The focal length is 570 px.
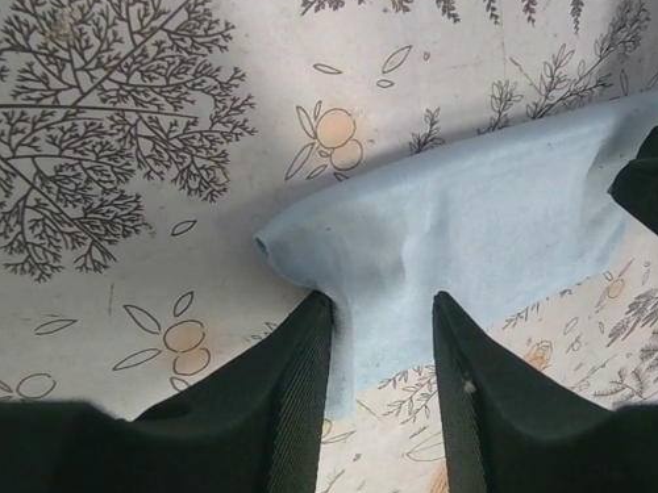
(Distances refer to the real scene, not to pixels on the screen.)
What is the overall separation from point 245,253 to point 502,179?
0.075 metres

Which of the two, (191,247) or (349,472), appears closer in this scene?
(191,247)

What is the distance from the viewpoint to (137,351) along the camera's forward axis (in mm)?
136

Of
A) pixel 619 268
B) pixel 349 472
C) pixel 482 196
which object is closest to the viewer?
pixel 482 196

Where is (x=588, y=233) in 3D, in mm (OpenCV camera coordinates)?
(91, -5, 189)

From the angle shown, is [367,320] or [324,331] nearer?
[324,331]

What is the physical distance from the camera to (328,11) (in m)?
0.120

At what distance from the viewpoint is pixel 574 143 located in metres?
0.163

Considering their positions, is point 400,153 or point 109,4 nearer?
point 109,4

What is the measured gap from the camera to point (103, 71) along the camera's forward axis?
0.352ft

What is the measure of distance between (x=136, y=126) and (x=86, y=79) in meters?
0.012

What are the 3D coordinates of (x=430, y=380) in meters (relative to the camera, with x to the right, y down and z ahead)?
(0.035, 0.045, 0.190)

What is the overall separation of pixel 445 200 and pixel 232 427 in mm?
103

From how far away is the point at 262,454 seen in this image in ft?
0.225

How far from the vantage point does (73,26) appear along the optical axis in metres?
0.102

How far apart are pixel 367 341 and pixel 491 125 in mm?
71

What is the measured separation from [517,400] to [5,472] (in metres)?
0.062

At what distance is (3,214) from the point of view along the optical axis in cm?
11.1

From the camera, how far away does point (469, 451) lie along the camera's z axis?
8.0 cm

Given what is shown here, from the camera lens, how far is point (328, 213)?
13.7 centimetres

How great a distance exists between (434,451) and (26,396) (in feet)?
0.452

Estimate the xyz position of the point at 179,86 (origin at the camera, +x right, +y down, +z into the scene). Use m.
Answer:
(-0.029, -0.032, 0.114)

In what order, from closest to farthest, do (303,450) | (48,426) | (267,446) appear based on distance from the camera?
(48,426) < (267,446) < (303,450)
